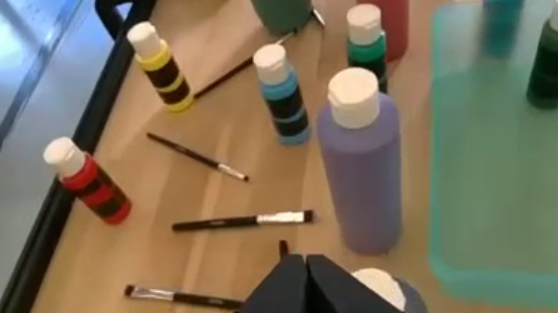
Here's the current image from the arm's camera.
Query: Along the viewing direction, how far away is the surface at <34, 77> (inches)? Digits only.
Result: 85.2
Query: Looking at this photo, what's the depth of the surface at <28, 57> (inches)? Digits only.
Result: 89.6
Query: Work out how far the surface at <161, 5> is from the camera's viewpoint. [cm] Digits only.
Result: 66.5
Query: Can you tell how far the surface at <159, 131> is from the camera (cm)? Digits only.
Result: 52.0
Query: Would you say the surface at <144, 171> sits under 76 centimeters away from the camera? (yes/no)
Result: yes
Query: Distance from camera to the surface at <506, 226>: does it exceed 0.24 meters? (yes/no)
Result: yes
